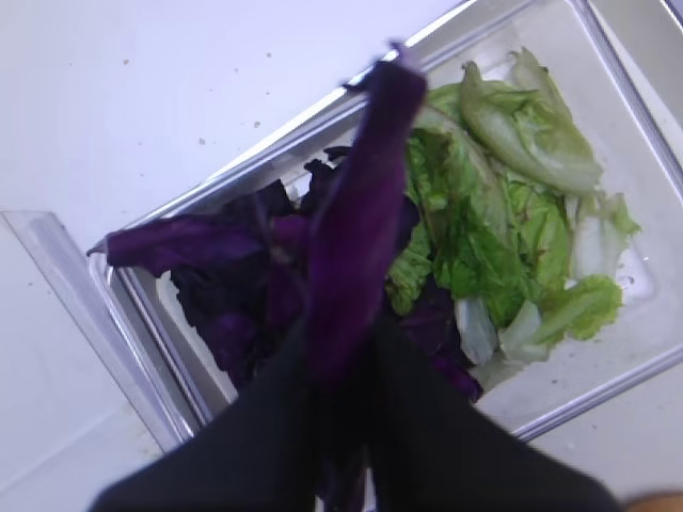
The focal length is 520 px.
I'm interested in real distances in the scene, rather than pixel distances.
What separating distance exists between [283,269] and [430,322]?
65mm

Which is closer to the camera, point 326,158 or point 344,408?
point 344,408

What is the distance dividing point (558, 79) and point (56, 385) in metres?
0.261

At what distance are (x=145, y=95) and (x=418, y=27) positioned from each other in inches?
4.93

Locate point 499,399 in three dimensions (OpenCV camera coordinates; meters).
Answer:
(0.069, 0.073, 0.230)

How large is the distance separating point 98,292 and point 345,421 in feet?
0.558

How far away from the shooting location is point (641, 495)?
0.739ft

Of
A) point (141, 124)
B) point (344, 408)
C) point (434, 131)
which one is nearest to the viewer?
point (344, 408)

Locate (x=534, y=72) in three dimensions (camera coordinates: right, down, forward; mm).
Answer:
(78, -65, 213)

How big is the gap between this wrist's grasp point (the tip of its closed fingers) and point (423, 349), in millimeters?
102

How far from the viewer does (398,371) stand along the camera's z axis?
0.089 meters

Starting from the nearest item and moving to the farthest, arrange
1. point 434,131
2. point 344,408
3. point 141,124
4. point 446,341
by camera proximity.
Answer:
point 344,408 < point 434,131 < point 446,341 < point 141,124

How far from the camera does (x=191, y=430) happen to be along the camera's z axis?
23.7 centimetres

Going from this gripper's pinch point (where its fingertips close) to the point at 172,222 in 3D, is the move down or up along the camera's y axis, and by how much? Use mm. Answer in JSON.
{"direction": "up", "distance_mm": 31}

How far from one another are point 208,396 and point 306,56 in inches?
6.18

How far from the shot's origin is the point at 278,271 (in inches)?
7.90

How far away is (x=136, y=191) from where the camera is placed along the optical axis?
23.8cm

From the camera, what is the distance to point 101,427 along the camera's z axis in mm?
241

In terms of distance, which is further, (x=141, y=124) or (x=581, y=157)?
(x=141, y=124)

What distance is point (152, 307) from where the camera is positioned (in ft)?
0.761

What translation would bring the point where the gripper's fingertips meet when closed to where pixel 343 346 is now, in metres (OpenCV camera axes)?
(-0.001, -0.005, -0.016)

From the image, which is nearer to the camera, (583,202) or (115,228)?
(583,202)

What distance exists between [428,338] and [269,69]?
0.445 feet

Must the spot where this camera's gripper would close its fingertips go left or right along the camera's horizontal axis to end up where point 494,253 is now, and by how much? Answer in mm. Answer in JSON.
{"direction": "right", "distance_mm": 57}

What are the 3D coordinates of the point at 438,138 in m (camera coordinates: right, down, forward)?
(0.036, -0.035, 0.195)

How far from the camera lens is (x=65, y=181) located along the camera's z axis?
24.0 cm

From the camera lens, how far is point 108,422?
24.0 cm
